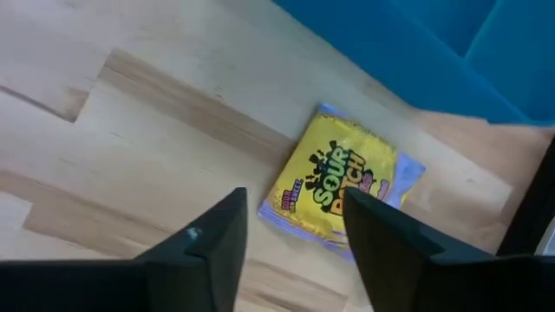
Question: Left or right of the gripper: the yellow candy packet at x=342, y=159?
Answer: Pretty sure it's right.

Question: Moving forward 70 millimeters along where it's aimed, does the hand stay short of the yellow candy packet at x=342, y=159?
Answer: no

